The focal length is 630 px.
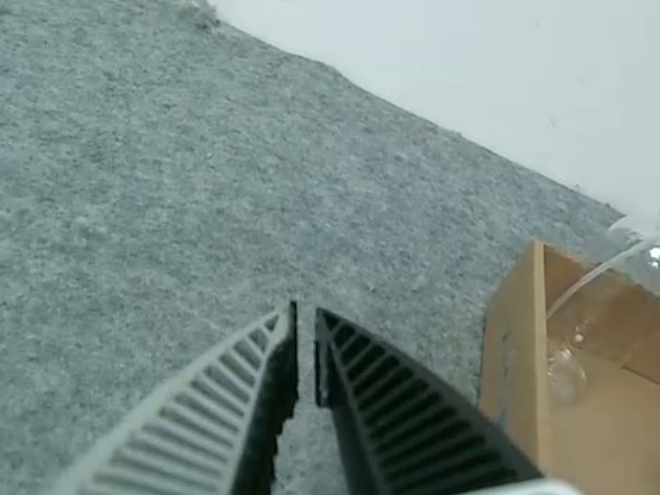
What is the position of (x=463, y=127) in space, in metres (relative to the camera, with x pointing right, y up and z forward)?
(0.116, 0.104, 0.540)

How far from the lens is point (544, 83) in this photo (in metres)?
0.496

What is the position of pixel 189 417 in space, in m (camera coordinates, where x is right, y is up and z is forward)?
(-0.021, -0.025, 0.097)

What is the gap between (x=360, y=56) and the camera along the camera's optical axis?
520mm

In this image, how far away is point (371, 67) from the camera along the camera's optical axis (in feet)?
1.721

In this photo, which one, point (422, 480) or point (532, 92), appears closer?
point (422, 480)

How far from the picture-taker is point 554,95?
1.642 feet

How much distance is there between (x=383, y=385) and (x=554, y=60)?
443 mm

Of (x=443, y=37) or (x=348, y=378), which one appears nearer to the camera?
(x=348, y=378)

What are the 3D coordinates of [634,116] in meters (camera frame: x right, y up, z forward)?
(0.244, 0.105, 0.494)

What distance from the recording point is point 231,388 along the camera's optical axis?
10.7 centimetres

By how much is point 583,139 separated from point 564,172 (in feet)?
0.120

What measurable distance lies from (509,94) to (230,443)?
0.472 metres

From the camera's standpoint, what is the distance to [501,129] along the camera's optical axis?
53.2cm

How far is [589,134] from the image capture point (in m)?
0.514

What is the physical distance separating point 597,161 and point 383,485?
0.503 m

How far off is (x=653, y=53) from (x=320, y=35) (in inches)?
10.14

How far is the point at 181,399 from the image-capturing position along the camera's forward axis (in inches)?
4.06

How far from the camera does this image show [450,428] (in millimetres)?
95

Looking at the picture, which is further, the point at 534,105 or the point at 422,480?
the point at 534,105

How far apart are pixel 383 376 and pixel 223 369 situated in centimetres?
2.8
